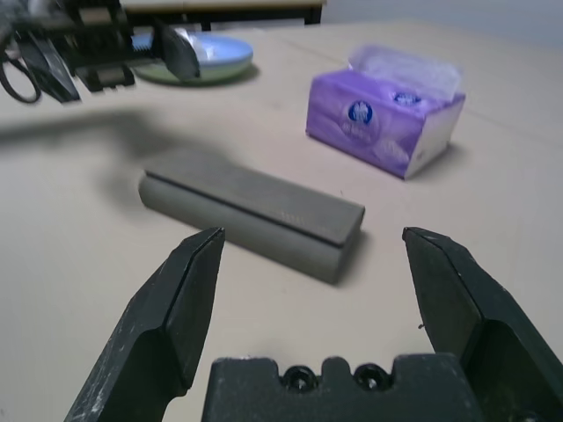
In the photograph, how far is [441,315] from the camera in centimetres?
9.5

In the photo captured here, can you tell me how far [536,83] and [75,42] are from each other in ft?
2.378

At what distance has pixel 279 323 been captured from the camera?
19.0cm

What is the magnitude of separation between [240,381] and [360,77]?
1.100 feet

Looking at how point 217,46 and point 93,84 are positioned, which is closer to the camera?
point 93,84

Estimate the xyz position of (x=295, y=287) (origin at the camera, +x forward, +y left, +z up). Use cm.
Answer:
(21.1, -1.1, -4.6)

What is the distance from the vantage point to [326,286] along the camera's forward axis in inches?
8.37

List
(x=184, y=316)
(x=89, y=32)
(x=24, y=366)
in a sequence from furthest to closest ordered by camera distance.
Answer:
1. (x=89, y=32)
2. (x=24, y=366)
3. (x=184, y=316)

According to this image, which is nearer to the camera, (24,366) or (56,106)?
(24,366)

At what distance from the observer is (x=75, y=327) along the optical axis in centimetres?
18.0

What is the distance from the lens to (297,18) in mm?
1429

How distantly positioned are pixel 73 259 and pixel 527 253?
1.020 ft

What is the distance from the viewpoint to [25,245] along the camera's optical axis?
224mm

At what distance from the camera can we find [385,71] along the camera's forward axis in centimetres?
33.8

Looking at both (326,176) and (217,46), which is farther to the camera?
(217,46)

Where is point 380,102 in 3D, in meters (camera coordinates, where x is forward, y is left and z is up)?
(0.301, -0.091, 0.095)

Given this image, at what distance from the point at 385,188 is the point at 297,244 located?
132 mm

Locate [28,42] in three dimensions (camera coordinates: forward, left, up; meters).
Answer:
(0.218, 0.157, 0.107)

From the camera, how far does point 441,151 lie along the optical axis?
356mm

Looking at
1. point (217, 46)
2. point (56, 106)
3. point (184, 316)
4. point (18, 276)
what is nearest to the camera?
point (184, 316)

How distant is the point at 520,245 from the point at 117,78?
0.335 meters

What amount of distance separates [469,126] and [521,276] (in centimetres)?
27.2

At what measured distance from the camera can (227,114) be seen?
0.416 meters
